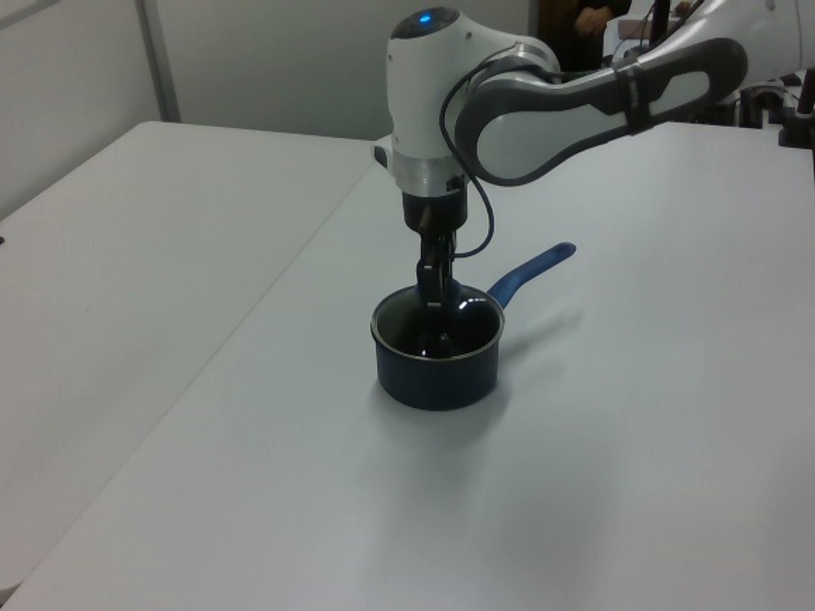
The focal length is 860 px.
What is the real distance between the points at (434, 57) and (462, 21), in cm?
4.6
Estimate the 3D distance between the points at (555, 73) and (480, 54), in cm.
7.6
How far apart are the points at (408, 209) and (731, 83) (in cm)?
35.3
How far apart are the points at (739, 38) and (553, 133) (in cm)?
17.4
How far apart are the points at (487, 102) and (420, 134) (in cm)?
12.0
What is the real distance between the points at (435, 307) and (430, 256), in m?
0.08
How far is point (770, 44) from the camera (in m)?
0.75
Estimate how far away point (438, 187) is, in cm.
92.1
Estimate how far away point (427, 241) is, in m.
0.97
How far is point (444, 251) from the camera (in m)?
1.00
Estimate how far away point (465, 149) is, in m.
0.81
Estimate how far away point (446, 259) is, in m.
1.00
